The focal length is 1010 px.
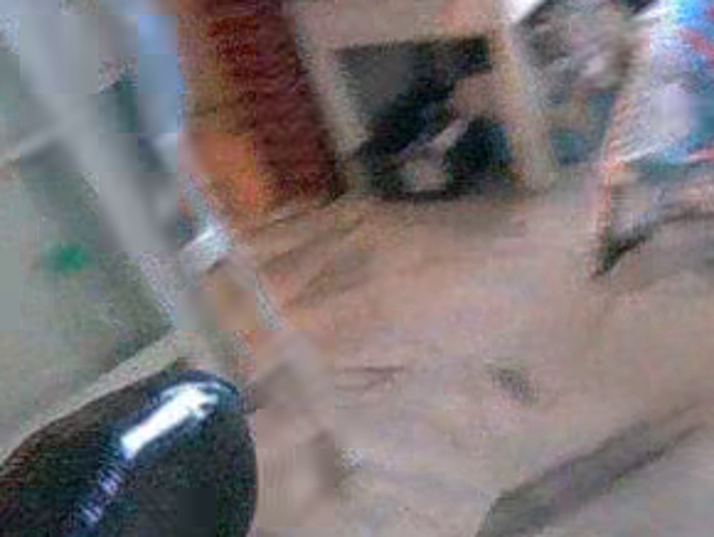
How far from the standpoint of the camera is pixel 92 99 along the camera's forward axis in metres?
0.930

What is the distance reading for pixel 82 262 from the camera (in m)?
0.985

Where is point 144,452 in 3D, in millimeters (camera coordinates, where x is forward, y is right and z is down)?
(81, -17, 15)

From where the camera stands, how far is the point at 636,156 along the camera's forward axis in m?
1.418

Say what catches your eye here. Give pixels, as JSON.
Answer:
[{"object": "white side table", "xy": [471, 13]}]

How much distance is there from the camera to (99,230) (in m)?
0.979

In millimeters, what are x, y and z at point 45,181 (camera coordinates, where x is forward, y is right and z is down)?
(943, -270, -74)

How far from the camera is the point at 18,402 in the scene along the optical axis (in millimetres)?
988

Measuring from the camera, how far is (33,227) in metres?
0.951

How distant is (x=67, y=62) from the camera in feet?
3.031

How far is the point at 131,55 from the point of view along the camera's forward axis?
113.8 centimetres
